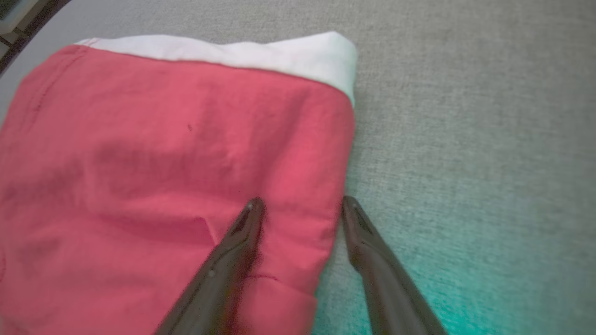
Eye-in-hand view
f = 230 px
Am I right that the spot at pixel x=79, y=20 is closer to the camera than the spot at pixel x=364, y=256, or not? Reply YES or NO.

NO

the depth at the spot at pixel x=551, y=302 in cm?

roughly 6.8 cm

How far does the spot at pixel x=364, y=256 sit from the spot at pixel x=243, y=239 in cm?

roughly 4.4 cm

